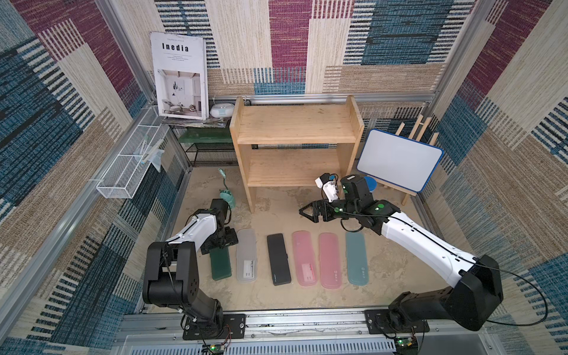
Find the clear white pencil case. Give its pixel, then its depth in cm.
(246, 257), 89.4 cm
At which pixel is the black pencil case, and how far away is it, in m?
(280, 264), 0.864 m
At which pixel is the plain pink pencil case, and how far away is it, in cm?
(329, 253), 91.0 cm
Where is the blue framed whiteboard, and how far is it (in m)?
(382, 149), 0.969 m
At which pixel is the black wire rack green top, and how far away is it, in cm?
(202, 145), 116.5 cm
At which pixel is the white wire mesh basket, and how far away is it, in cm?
(122, 180), 71.5 cm
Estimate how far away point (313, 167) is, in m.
0.92
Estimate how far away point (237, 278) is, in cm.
84.0
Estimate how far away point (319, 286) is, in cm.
83.2
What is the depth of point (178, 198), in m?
1.16
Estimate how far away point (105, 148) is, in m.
0.71
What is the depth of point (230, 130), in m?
0.67
